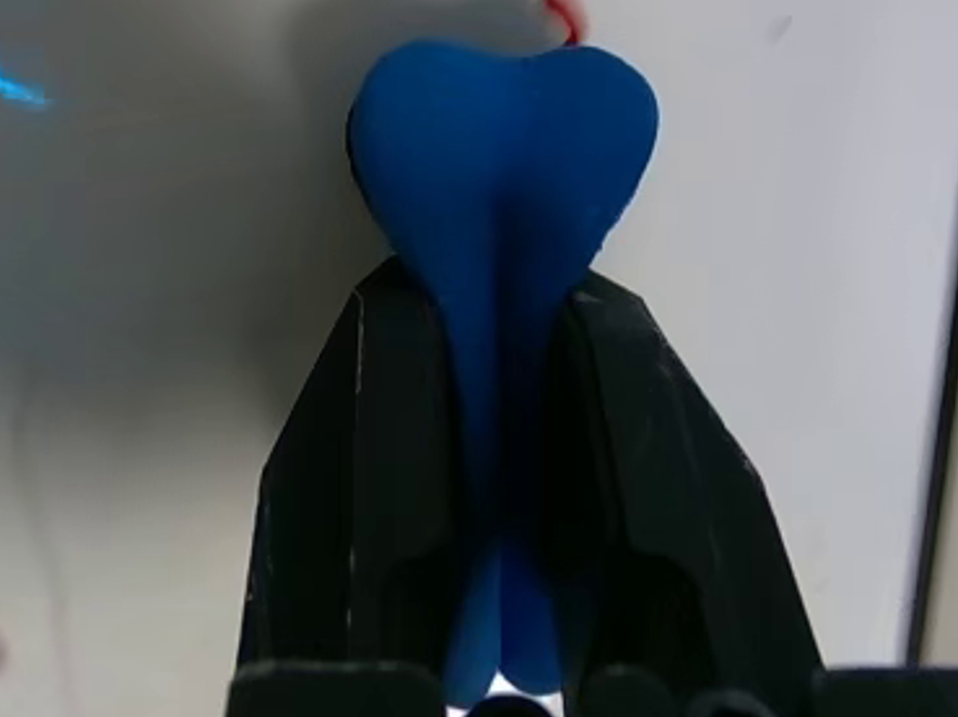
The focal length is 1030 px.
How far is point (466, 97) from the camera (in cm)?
11.6
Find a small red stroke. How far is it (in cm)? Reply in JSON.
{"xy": [562, 9], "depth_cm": 14.7}
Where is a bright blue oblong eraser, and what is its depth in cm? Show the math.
Location: (502, 159)
Endpoints: (503, 53), (503, 671)
Size in the image = 671 - 53 = 618 px
Actual size ~ 6.9 cm
Depth = focal length * actual size / size in the image = 1030 * 6.9 / 618 = 11.5 cm
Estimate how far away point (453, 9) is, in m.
0.14
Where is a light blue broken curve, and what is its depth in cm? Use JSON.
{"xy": [11, 87], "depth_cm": 12.5}
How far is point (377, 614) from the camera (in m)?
0.07
